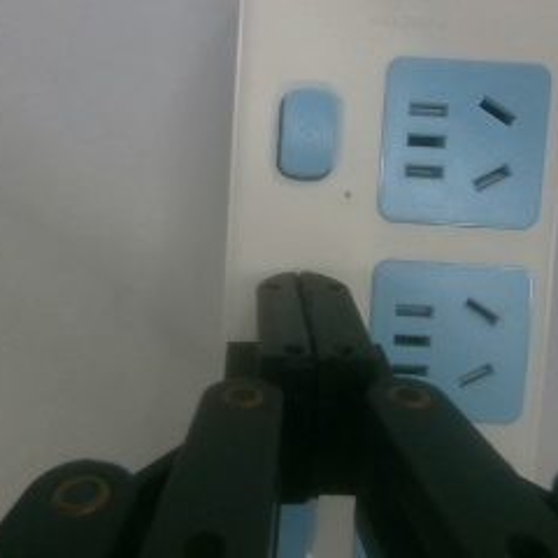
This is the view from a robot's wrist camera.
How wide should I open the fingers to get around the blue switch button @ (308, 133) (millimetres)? The blue switch button @ (308, 133): about 11 millimetres.
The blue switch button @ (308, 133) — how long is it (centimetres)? Estimated 1.8 centimetres.
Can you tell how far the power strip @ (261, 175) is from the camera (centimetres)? Close to 10.7 centimetres.
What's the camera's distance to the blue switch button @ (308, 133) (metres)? Approximately 0.104 metres.
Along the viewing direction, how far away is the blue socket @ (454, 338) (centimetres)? Its depth is about 10.8 centimetres.
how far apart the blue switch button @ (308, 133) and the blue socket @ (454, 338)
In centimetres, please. Best guess: 5.3 centimetres.
